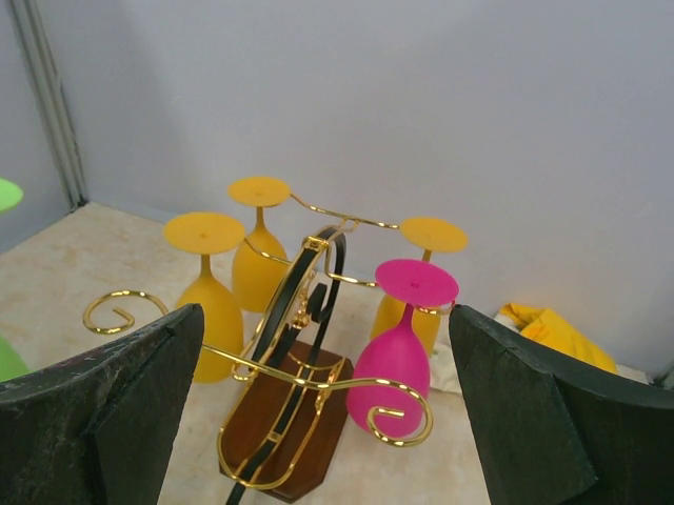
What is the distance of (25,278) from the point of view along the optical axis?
67.2cm

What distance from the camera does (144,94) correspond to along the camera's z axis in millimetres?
730

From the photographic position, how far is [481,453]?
4.66 inches

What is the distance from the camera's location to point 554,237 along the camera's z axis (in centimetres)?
64.3

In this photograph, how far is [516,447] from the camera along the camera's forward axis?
0.096 meters

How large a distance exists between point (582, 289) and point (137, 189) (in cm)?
86.6

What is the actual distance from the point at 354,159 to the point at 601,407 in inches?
25.10

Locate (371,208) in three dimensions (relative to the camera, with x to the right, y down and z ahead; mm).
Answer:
(59, -82, 717)

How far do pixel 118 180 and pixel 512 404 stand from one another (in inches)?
36.78

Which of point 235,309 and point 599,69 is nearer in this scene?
point 235,309

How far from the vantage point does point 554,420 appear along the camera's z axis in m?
0.080

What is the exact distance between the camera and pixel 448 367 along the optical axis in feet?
1.974

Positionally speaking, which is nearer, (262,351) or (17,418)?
(17,418)

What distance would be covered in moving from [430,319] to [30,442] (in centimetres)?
43.9

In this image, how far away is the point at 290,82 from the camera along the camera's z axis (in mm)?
639

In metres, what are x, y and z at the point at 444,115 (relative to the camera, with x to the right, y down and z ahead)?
(0.156, -0.204, 0.595)

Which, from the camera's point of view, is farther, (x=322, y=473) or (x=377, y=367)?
(x=322, y=473)

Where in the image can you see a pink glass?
(405, 352)
